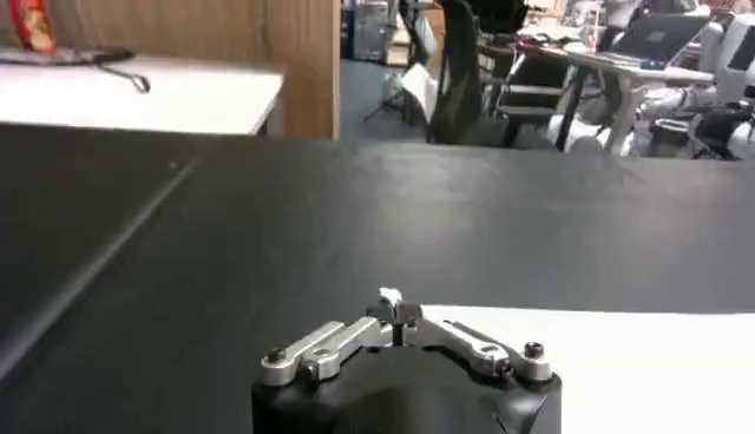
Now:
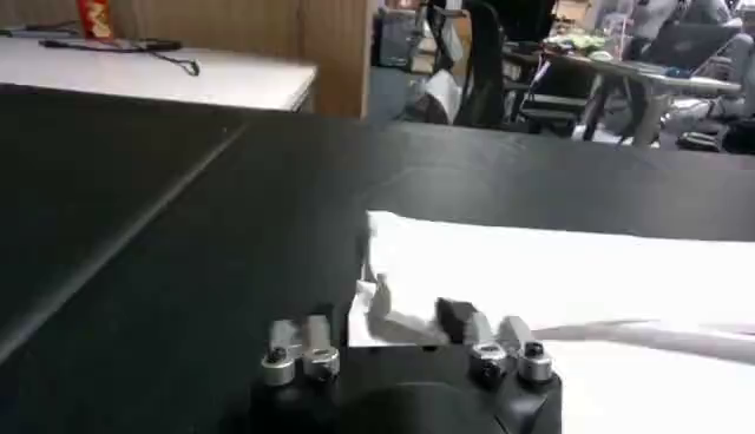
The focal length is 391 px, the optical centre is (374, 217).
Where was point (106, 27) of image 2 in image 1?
[46, 36]
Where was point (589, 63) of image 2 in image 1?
[563, 55]
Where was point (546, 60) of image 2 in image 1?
[521, 53]
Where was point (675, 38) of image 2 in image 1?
[647, 28]
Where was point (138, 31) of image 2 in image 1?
[84, 37]
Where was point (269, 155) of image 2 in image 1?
[224, 196]
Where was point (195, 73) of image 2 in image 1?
[145, 90]
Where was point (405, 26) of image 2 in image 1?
[377, 18]
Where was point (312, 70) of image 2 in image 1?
[278, 79]
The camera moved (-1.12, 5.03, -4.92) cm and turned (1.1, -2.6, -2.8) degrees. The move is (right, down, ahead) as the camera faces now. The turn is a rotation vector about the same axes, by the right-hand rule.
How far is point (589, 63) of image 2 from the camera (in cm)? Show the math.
Same point in image 1: (563, 55)
Lens distortion: small
Corrected for the turn = (563, 55) rotated by (-1.1, 2.6, 2.8) degrees = (592, 70)
Disparity in y = 70 - 63 = 7 px, too small to triangulate
Depth by eye ≈ 184.1 cm
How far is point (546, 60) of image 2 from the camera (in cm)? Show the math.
Same point in image 1: (521, 53)
Lens distortion: small
Corrected for the turn = (521, 53) rotated by (-1.1, 2.6, 2.8) degrees = (548, 67)
Disparity in y = 67 - 60 = 7 px, too small to triangulate
Depth by eye ≈ 206.3 cm
